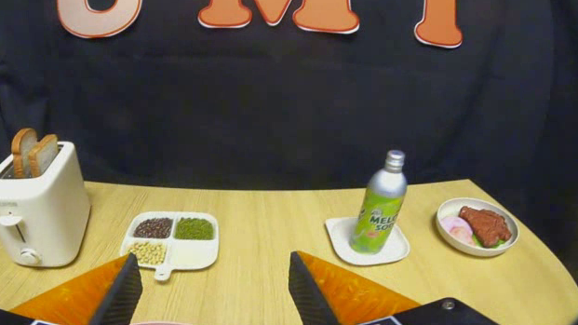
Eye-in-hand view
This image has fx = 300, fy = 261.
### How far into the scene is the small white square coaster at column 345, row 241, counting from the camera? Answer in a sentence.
I'd estimate 52.7 centimetres.

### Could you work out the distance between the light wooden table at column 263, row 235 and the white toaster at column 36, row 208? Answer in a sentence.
The distance is about 38.2 centimetres.

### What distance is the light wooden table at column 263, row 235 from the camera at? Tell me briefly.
Somewhere near 54.4 centimetres.

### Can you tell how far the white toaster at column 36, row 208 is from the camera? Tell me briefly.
About 29.8 centimetres from the camera.

